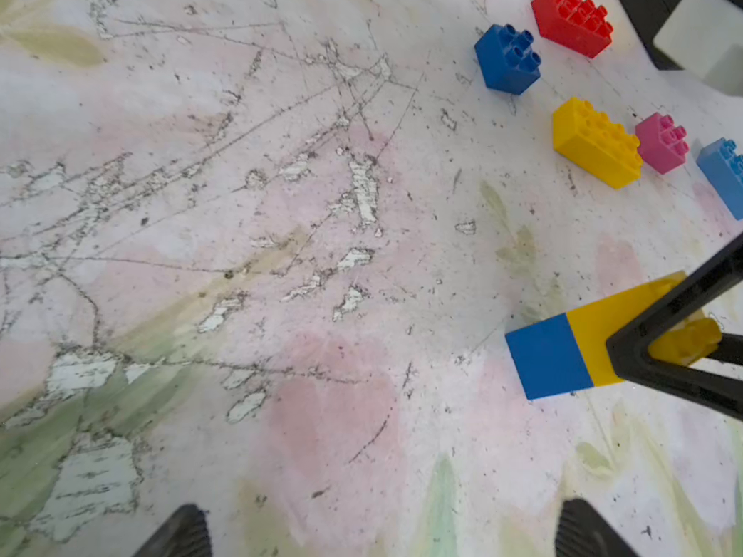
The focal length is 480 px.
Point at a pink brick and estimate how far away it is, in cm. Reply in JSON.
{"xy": [662, 141], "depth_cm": 37.1}
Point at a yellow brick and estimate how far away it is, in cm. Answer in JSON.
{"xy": [595, 141], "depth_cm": 31.6}
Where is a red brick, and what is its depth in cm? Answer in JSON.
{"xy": [573, 20], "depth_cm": 36.3}
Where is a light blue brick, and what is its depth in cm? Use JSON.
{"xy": [732, 177], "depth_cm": 42.3}
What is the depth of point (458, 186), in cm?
26.0
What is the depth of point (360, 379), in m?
0.19
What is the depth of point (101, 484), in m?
0.14
